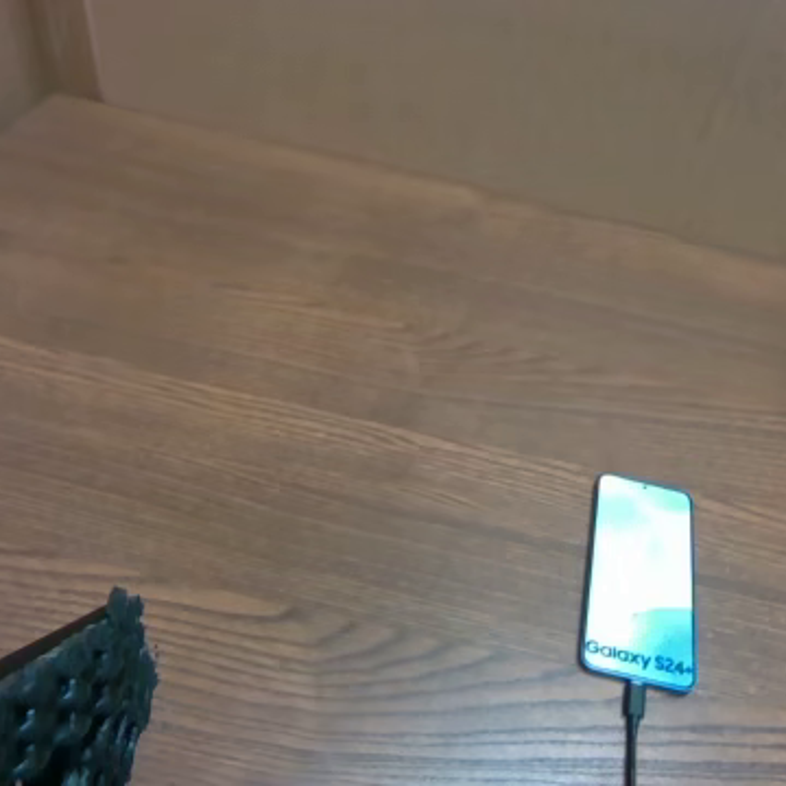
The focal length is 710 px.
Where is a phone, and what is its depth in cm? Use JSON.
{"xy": [636, 610], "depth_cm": 47.5}
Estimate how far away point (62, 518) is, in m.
0.454
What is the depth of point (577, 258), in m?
0.756
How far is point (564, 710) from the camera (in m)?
0.429
